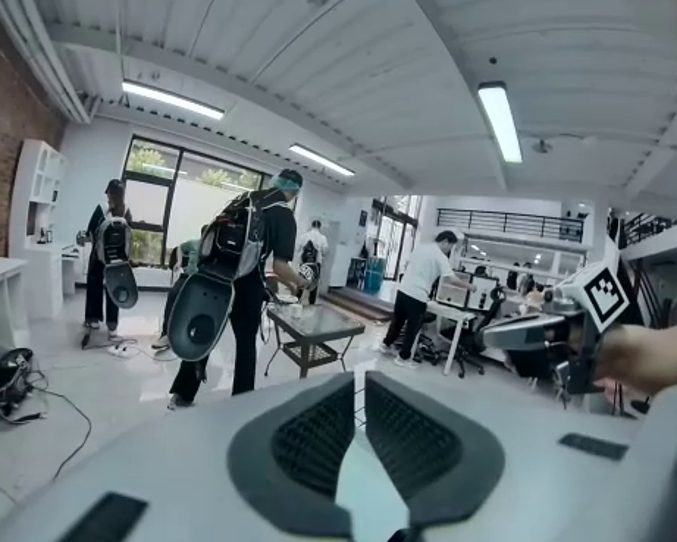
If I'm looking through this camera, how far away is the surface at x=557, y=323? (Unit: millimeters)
The camera is 183 millimeters from the surface at x=557, y=323.
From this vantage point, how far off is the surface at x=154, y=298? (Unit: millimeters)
Around 2798 millimeters.
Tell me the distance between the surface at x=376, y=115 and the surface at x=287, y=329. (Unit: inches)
Around 97.7 inches.
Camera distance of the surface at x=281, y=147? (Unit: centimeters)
Its depth is about 362.8 centimeters.
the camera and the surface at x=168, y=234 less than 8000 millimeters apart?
yes
